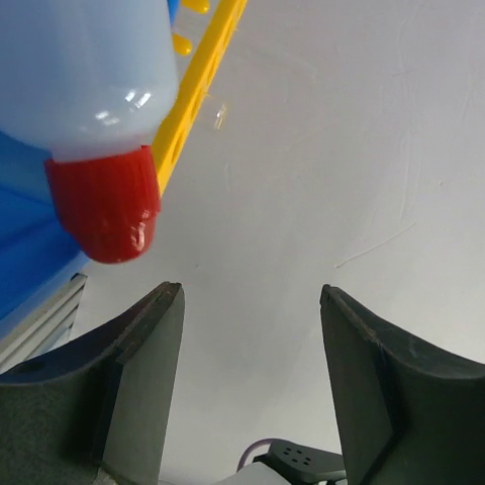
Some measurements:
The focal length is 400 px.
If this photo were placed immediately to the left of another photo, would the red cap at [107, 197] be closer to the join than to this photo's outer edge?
no

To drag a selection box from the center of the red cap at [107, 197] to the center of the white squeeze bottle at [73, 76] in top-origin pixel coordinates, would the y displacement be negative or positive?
negative

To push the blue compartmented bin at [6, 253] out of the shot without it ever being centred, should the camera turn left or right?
right

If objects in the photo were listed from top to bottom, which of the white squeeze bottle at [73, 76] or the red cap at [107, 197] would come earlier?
the white squeeze bottle

